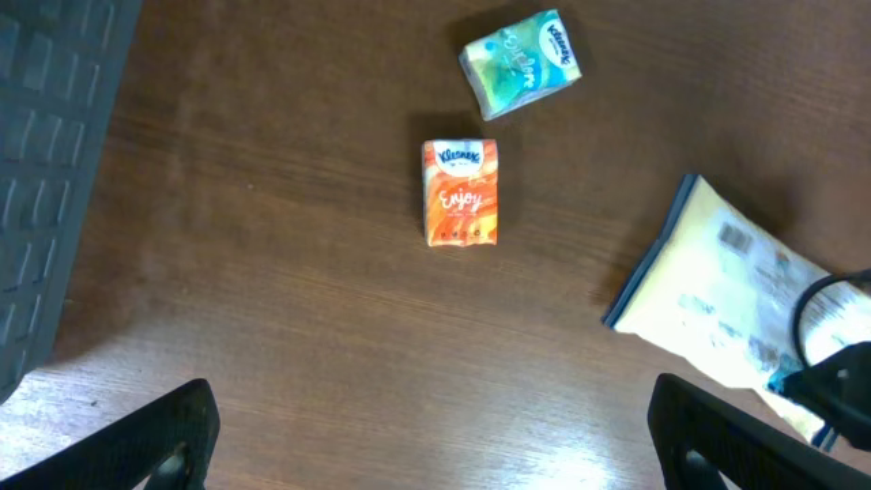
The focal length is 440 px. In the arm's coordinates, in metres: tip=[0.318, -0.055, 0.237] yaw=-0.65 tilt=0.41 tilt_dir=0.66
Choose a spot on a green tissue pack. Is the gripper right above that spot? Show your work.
Green tissue pack: pixel (519, 63)
Going straight down, the gripper lands at: (400, 271)
Offset right in the picture ≈ 0.080 m
Offset up in the picture ≈ 0.149 m
Picture right, in the arm's axes = (cos(yaw), sin(yaw)) = (cos(-0.65), sin(-0.65)) = (0.796, -0.605)
Picture up, in the arm's axes = (-sin(yaw), cos(yaw)) = (0.605, 0.796)
Move = offset right * picture right + offset up * picture up = 0.080 * (0.796, -0.605) + 0.149 * (0.605, 0.796) = (0.154, 0.070) m
New position = tip + move = (0.318, -0.055) + (0.154, 0.070) = (0.472, 0.015) m
Distance to move = sqrt(0.154^2 + 0.070^2) = 0.169 m
Lined up (within 0.02 m)? 0.169 >= 0.02, so no
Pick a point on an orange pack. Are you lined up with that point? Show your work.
Orange pack: pixel (460, 161)
Going straight down, the gripper lands at: (400, 271)
Offset right in the picture ≈ 0.041 m
Offset up in the picture ≈ 0.080 m
Picture right, in the arm's axes = (cos(yaw), sin(yaw)) = (cos(-0.65), sin(-0.65)) = (0.796, -0.605)
Picture up, in the arm's axes = (-sin(yaw), cos(yaw)) = (0.605, 0.796)
Move = offset right * picture right + offset up * picture up = 0.041 * (0.796, -0.605) + 0.080 * (0.605, 0.796) = (0.081, 0.039) m
New position = tip + move = (0.318, -0.055) + (0.081, 0.039) = (0.399, -0.016) m
Distance to move = sqrt(0.081^2 + 0.039^2) = 0.090 m
Lined up (within 0.02 m)? 0.090 >= 0.02, so no
